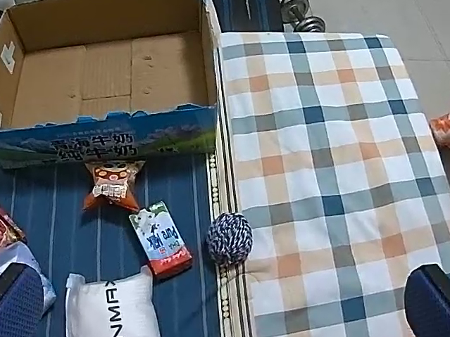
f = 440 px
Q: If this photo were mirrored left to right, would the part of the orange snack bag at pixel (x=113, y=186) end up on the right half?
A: Yes.
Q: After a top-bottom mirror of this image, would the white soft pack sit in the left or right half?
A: Left.
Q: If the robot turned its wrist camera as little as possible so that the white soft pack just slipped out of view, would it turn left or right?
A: Right.
